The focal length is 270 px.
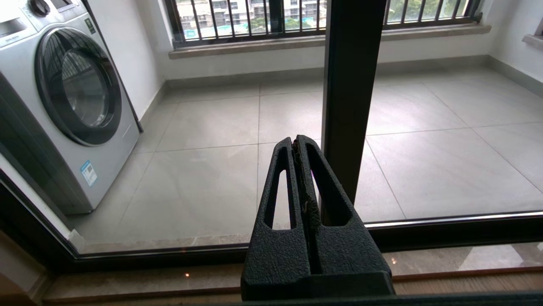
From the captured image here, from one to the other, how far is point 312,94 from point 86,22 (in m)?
1.346

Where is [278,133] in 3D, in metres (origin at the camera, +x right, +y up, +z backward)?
(0.044, 0.137, -1.649)

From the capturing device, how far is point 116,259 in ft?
3.138

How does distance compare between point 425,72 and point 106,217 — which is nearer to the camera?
point 106,217

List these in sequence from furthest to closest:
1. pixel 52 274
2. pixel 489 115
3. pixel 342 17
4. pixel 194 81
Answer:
1. pixel 194 81
2. pixel 489 115
3. pixel 52 274
4. pixel 342 17

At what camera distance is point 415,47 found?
202.2 centimetres

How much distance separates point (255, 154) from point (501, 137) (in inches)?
52.70

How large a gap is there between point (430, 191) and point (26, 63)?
1.607 meters

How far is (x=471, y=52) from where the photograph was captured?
2012 millimetres

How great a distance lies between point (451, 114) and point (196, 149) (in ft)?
5.051

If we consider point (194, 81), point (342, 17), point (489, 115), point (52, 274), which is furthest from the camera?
point (194, 81)

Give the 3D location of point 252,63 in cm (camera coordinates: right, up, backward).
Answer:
(-15.2, 72.4, -213.3)

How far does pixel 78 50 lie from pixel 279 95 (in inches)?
48.26

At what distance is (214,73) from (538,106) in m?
2.190

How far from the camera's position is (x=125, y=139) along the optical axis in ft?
4.545

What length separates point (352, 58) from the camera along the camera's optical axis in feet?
1.803

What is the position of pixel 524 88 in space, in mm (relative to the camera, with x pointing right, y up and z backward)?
(1676, 448, -1771)

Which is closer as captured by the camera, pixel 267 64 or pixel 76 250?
pixel 76 250

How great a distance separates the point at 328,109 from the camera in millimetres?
623

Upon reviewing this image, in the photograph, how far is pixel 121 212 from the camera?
125.0 cm

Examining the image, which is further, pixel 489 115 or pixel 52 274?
pixel 489 115

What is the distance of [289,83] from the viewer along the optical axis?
2092 millimetres

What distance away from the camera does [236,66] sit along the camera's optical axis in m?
2.149
